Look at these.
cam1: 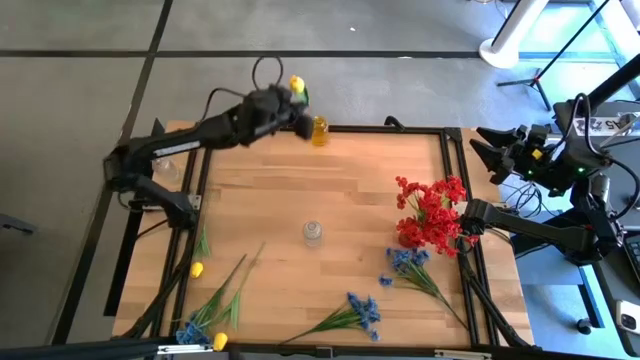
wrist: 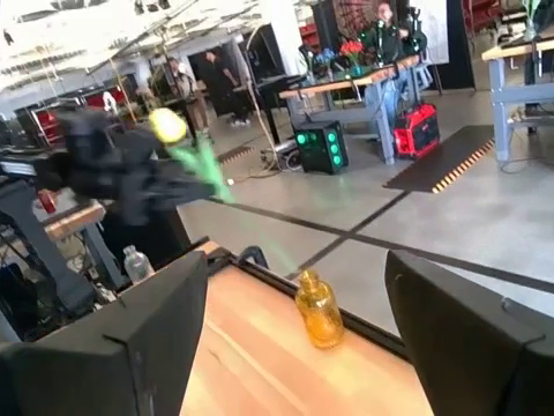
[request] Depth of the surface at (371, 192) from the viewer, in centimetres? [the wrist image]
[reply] 323
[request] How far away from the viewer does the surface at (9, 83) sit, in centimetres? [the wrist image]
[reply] 455
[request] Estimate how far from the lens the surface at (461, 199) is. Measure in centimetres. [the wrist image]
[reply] 270
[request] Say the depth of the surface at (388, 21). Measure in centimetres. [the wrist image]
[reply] 348
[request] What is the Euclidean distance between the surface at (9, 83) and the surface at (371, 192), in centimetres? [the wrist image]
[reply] 463
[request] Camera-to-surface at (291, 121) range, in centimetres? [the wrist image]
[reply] 422
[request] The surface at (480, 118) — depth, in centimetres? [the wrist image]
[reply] 403
